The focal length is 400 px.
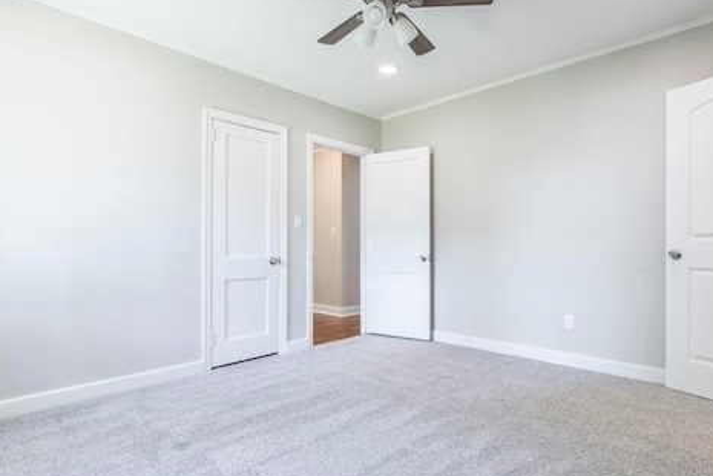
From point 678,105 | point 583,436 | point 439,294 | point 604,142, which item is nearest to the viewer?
point 583,436

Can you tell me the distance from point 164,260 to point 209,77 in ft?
4.92

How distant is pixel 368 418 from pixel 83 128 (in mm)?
2580

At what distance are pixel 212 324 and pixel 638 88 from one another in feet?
12.2

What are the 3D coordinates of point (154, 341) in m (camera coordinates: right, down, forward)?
(-1.45, 0.76, 3.01)

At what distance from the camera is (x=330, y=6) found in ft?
8.28

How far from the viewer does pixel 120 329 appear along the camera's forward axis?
113 inches

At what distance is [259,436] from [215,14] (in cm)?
258

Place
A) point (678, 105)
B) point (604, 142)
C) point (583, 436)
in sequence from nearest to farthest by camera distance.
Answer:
point (583, 436)
point (678, 105)
point (604, 142)

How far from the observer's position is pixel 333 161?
609 centimetres

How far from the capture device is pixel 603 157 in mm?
2919

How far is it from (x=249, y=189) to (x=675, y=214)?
3.24 meters

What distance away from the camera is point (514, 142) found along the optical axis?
11.5ft

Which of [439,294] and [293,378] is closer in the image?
[293,378]

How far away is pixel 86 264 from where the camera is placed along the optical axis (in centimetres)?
274

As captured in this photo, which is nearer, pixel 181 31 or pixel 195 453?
pixel 195 453

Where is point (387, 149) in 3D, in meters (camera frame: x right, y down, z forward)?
(0.38, -1.03, 4.68)

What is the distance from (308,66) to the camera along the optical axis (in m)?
3.39

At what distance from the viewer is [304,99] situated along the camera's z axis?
157 inches

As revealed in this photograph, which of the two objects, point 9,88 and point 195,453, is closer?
point 195,453

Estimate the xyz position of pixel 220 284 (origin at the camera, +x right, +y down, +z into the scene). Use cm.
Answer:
(-110, 39, 336)

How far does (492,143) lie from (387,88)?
1.14 metres

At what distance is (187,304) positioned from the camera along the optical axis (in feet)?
10.4
